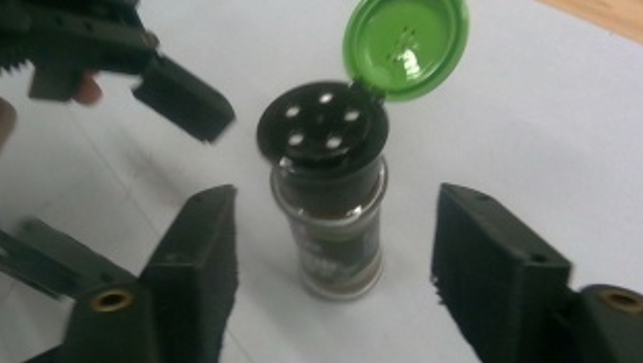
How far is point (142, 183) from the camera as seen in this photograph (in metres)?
0.264

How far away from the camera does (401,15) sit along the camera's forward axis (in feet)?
0.483

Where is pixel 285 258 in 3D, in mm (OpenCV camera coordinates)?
(-19, 39, 229)

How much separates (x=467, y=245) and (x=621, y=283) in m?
0.163

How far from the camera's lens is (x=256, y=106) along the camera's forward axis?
0.961ft

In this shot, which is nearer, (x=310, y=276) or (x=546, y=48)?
(x=310, y=276)

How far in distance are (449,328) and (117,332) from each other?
172mm

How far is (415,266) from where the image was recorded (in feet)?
0.725

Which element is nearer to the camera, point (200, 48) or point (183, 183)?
point (183, 183)

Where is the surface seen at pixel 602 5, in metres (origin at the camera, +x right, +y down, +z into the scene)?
(0.208, -0.131, 0.348)

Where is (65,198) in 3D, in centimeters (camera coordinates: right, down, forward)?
(-15.5, 1.0, 26.3)

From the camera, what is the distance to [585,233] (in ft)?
0.733

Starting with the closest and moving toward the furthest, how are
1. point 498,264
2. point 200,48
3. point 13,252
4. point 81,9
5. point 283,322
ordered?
1. point 498,264
2. point 13,252
3. point 81,9
4. point 283,322
5. point 200,48

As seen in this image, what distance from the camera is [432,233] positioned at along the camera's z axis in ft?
0.757

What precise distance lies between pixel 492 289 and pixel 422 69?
0.265 ft

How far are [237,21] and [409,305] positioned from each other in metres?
0.249

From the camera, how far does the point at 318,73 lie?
305 mm

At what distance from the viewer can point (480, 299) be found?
85 mm

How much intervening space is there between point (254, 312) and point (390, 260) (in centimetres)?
7.2

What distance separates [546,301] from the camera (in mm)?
74

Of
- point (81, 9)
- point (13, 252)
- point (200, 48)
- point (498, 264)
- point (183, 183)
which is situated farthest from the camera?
point (200, 48)

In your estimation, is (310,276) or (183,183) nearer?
(310,276)

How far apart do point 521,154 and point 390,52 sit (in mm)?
139
